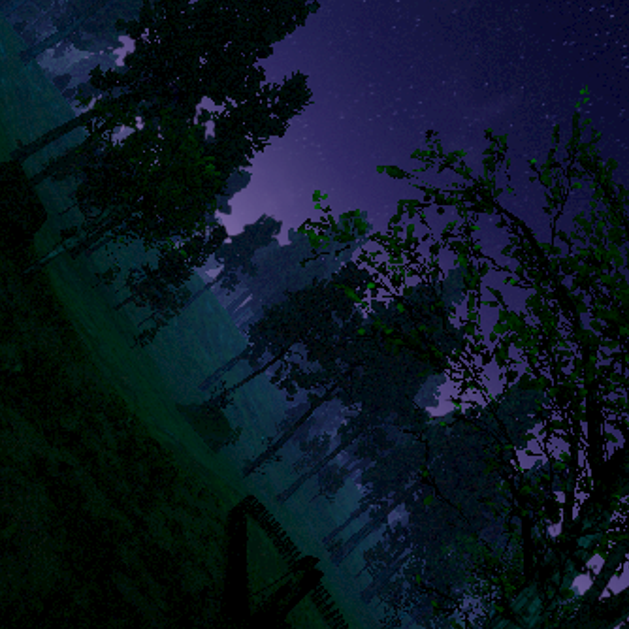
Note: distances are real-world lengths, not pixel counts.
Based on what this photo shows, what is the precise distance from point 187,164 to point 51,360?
1075 cm

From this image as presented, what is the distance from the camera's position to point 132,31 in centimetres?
5148

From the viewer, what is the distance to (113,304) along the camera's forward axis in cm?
7097

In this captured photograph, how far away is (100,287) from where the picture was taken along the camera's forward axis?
69228 mm

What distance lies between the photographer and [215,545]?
3096 centimetres

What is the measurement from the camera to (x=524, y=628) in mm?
10691

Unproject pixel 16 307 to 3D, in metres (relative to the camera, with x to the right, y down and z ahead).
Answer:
(-11.81, -0.32, 22.67)

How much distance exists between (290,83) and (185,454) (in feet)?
145

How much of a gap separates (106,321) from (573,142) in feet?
181

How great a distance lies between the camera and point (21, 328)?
71.8ft

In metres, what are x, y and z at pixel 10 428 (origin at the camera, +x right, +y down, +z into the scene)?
(-7.90, 2.87, 15.08)

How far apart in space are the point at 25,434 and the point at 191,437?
136 ft

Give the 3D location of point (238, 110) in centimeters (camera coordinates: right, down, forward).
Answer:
(-880, -2254, 6397)

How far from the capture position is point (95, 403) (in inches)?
1005

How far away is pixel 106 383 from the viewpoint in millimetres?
36621

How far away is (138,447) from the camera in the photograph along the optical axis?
27632 mm
